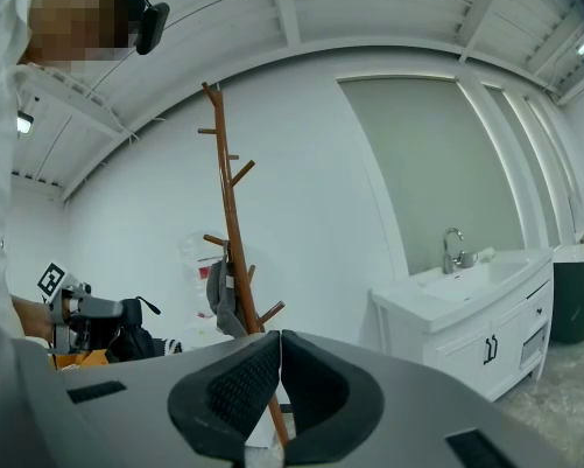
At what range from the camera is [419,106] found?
121.7 centimetres

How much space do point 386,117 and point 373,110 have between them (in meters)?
0.12

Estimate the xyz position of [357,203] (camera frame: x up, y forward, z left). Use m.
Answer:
(0.186, 1.040, -0.398)

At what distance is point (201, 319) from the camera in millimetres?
806

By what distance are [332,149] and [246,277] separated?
102.2cm

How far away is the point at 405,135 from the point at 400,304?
1266 mm

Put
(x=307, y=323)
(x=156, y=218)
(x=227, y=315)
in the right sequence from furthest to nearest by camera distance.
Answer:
(x=156, y=218)
(x=307, y=323)
(x=227, y=315)

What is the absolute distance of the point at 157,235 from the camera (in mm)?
1197

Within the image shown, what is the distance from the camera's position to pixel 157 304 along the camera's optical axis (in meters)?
1.12

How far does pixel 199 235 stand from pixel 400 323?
1076mm

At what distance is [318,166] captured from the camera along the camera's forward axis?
110.1cm

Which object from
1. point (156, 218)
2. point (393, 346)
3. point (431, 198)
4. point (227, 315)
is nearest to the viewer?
point (227, 315)

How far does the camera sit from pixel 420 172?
112.2 cm

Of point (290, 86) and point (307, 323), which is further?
point (290, 86)

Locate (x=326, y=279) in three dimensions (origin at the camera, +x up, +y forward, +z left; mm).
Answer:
(-266, 1005, -207)

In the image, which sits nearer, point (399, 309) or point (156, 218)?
point (399, 309)

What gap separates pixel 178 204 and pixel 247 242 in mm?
665

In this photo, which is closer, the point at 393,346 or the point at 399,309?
the point at 399,309

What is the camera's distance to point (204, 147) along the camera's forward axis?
124.8 centimetres

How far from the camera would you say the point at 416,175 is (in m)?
1.12

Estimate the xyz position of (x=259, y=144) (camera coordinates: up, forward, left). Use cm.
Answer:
(64.8, 118.1, 22.7)

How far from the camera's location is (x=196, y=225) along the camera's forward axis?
1158 millimetres

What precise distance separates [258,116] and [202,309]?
140.5 centimetres
